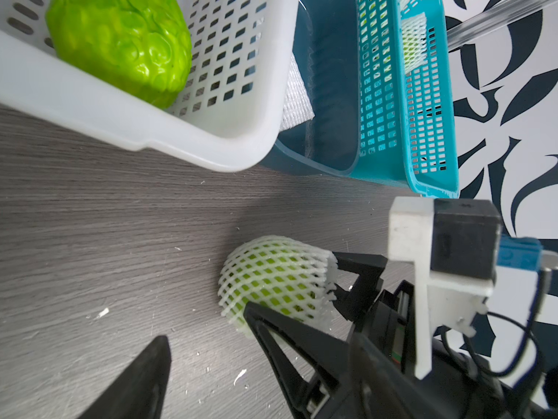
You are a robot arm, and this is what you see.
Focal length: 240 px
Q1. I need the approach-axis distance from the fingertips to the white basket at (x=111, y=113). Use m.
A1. 0.019 metres

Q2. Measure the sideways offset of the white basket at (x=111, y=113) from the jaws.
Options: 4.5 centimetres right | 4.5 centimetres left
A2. 4.5 centimetres left

